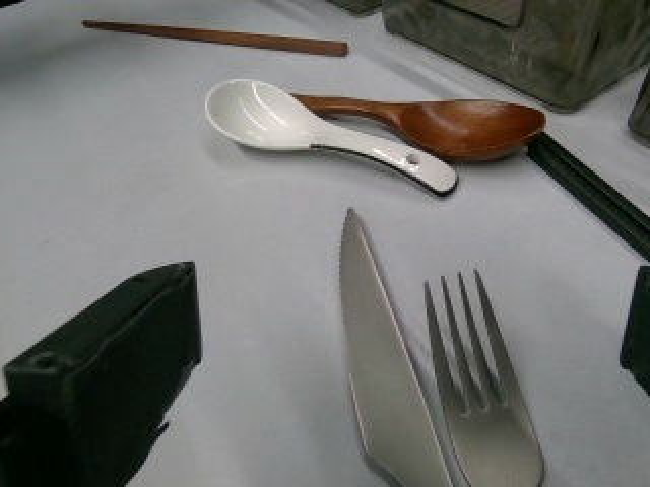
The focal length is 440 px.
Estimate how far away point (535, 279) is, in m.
0.157
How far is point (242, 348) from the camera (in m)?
0.155
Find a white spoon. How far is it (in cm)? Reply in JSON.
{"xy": [256, 114], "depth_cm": 22.7}
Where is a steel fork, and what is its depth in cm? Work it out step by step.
Pixel: (496, 443)
Edges: (441, 395), (513, 375)
Size in the image = √((513 - 441)² + (395 - 375)²) = 75 px
Actual size ≈ 2.3 cm
Depth = focal length · actual size / size in the image = 440 · 2.3 / 75 = 13.5 cm
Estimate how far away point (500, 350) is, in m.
0.140
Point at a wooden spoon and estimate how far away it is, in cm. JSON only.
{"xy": [472, 130], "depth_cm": 19.4}
